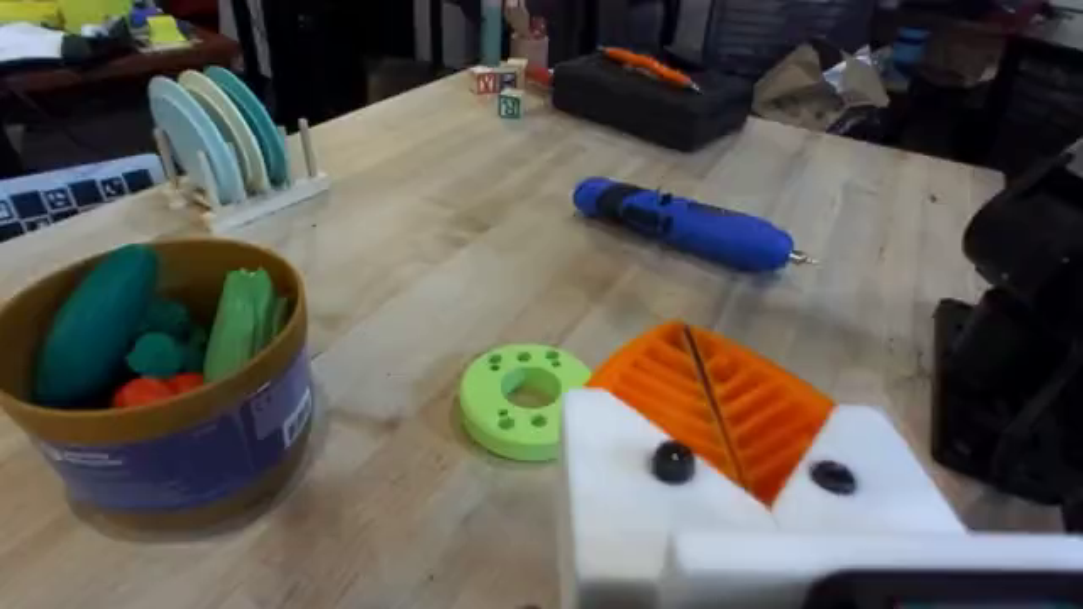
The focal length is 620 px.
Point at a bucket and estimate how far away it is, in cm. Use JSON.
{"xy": [175, 464], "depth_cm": 26.8}
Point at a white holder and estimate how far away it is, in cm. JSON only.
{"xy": [224, 219], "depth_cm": 54.4}
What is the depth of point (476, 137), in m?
0.76
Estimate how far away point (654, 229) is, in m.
0.56
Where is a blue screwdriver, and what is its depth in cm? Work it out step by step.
Pixel: (731, 237)
Edge pixels: (576, 192), (811, 262)
Apparent span = √((811 - 576)² + (262 - 192)²) = 245 px
Physical span ≈ 23.0 cm
Depth = focal length × physical span / apparent span = 620 × 23.0 / 245 = 58.2 cm
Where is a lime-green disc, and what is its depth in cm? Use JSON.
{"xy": [520, 378], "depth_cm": 40.2}
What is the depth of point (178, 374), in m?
0.32
